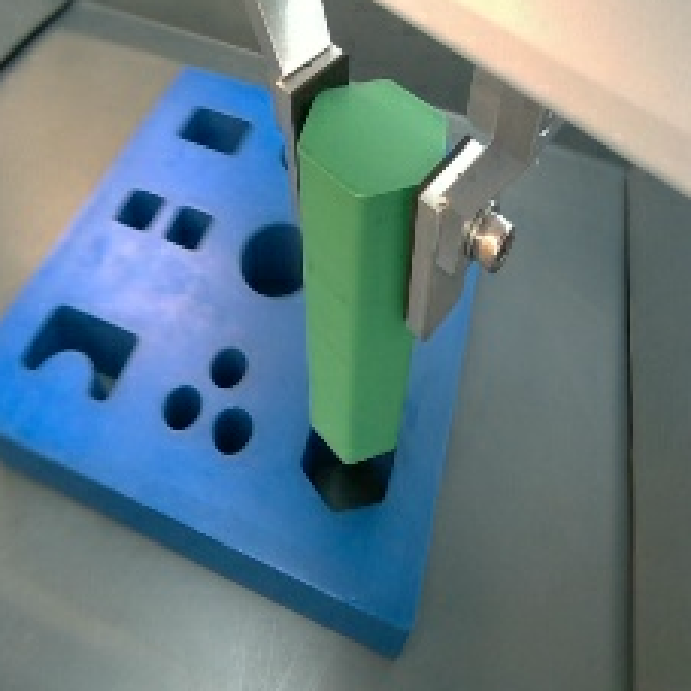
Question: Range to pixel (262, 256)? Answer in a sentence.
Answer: The camera is 11.3 in from pixel (262, 256).

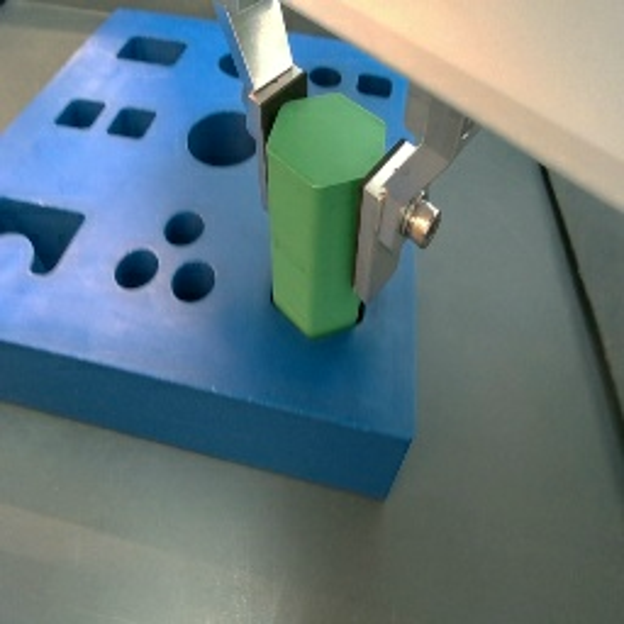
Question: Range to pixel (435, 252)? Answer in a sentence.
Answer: The camera is 9.7 in from pixel (435, 252).

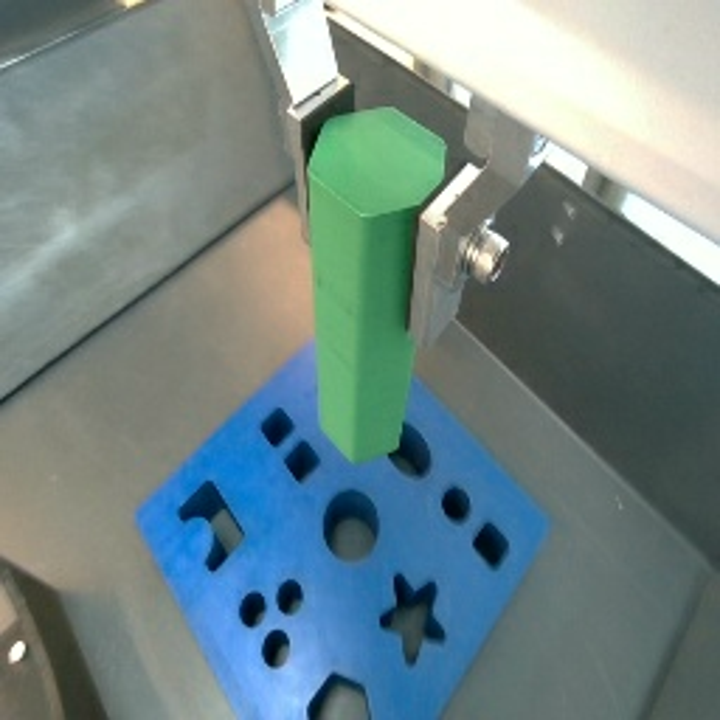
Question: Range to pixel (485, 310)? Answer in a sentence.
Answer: The camera is 17.6 in from pixel (485, 310).

